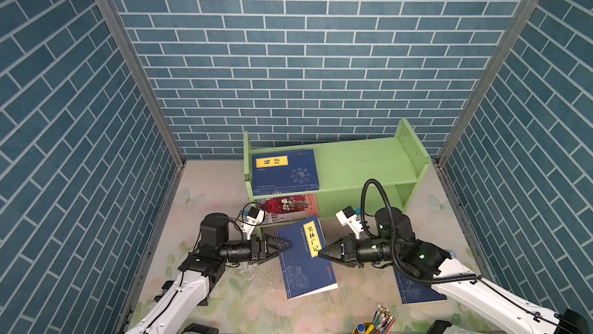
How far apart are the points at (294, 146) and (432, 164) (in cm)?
72.2
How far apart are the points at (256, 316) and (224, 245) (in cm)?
28.6
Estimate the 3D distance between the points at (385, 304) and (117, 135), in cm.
99.0
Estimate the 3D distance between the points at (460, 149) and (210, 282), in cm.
109.3
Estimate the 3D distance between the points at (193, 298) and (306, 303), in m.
0.41
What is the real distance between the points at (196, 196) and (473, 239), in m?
1.10
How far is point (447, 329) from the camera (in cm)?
65.9
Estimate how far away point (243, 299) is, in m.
0.86
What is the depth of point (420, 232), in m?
1.02
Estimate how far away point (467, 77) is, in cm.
98.6
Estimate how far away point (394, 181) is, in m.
0.81
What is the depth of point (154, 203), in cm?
108.8
